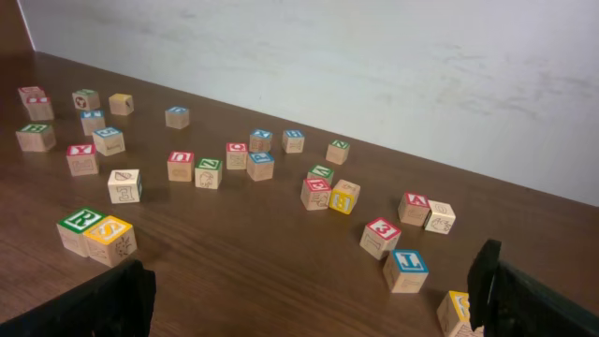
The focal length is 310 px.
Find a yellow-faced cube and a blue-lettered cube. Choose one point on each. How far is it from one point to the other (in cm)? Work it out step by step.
Yellow-faced cube: at (346, 190), depth ≈ 40.2 cm
Blue-lettered cube: at (260, 163), depth ≈ 43.5 cm
Offset across the image ≈ 12.3 cm
Depth offset = 43.5 − 40.2 = 3.3 cm
Straight-line distance = √(offset across the image² + depth offset²) = √(12.3² + 3.3²) = 12.7 cm
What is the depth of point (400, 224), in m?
0.407
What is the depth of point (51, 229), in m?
0.314
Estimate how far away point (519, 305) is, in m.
0.072
